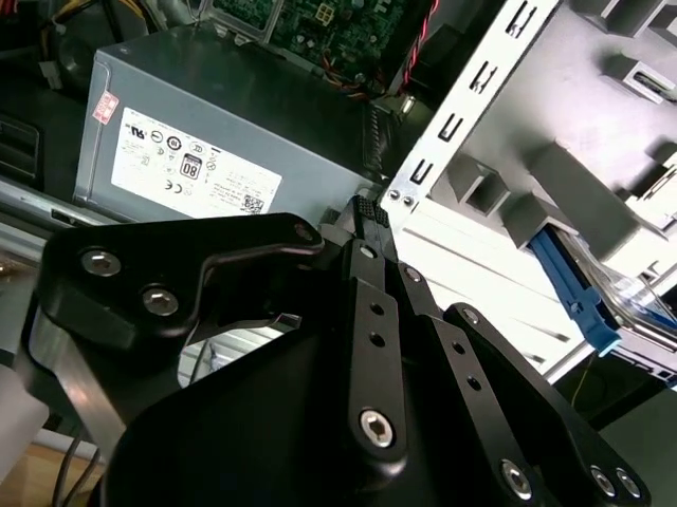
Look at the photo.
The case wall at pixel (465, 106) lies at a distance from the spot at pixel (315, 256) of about 9.6 cm.
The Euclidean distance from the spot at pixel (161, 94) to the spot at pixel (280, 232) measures 11.7 cm.
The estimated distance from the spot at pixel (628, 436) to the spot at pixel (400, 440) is 218.8 cm.
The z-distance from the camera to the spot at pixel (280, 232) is 11.1 cm.
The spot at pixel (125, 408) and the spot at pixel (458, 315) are 8.6 cm apart.
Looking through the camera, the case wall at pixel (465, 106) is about 16.5 cm away.
